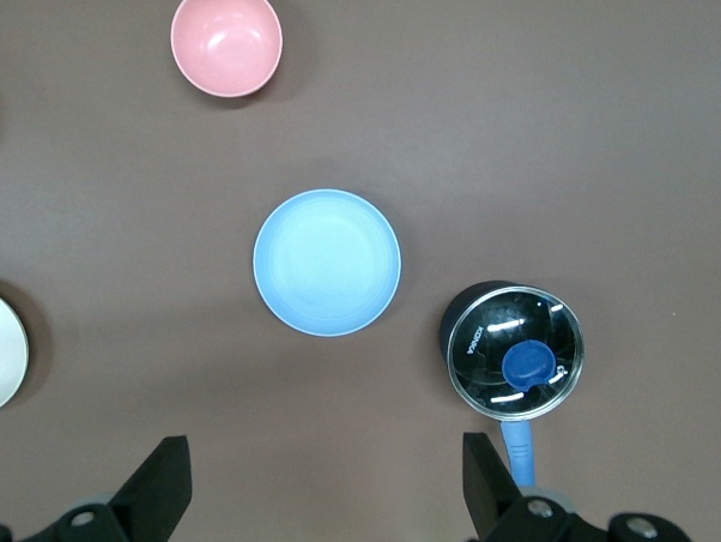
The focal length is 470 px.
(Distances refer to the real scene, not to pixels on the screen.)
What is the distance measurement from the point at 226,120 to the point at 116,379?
15.85 inches

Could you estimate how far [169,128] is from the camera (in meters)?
0.626

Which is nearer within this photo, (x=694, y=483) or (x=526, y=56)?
(x=526, y=56)

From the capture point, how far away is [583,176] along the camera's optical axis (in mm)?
633

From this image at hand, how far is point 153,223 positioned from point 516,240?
0.505 metres

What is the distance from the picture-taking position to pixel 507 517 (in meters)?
0.103

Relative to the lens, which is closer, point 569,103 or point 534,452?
point 569,103

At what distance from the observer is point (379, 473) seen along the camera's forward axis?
68.3 cm

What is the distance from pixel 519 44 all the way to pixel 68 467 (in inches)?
34.63

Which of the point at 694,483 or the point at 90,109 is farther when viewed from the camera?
the point at 694,483

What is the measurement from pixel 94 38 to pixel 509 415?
72.4cm

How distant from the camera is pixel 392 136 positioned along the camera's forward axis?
62.7cm

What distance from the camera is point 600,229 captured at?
0.642m

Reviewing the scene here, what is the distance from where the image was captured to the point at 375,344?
66.4cm

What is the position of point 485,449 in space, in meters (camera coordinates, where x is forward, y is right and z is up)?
(0.133, 0.036, -0.051)

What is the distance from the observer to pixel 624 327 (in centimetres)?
65.8

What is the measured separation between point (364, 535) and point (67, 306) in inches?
21.69

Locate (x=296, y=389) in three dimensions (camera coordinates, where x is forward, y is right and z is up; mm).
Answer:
(671, -93, -171)

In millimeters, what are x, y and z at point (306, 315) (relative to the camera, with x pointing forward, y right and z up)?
(644, -76, -63)

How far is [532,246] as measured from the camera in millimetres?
646

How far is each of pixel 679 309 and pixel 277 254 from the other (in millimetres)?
573
